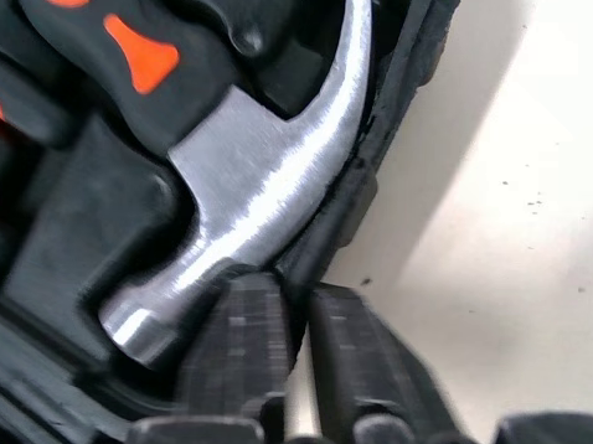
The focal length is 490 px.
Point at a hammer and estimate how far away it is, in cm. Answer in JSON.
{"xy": [258, 171], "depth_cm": 10.3}
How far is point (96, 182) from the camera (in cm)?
11.6
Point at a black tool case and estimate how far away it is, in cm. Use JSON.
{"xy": [5, 342], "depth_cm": 11.0}
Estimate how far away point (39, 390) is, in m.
0.11
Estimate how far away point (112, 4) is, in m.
0.11
